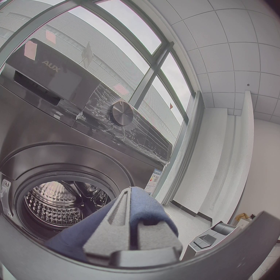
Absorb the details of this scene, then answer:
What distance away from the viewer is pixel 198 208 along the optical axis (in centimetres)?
167.3

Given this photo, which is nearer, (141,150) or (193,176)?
(141,150)

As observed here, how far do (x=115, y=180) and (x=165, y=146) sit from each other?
0.223 metres

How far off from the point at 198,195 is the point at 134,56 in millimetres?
2880

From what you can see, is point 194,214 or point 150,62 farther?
point 194,214

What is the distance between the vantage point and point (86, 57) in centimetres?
66.0

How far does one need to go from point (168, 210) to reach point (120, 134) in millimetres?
2074

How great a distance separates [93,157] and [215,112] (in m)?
3.143

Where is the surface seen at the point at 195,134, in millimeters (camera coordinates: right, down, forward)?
(1317, -126, 2104)

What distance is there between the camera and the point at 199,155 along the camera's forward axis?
7.004 feet

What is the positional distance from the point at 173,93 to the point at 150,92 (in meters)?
0.618

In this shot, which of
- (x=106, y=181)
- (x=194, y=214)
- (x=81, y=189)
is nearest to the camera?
(x=106, y=181)

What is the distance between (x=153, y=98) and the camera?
1.327 meters

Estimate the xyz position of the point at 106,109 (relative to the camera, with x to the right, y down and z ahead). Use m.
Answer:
(-0.073, -0.068, 0.193)

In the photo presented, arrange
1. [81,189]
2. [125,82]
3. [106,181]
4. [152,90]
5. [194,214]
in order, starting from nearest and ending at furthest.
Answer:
[106,181] → [81,189] → [125,82] → [152,90] → [194,214]

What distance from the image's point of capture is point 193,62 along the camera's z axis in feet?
4.518

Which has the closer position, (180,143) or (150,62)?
(150,62)

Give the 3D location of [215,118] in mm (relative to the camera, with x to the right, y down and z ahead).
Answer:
(2085, -590, 2180)

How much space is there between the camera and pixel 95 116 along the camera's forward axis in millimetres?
175

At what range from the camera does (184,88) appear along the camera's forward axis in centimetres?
187.6

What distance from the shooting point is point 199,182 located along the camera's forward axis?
1.910 meters

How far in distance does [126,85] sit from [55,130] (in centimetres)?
111.6

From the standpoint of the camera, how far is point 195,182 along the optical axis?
1.954m
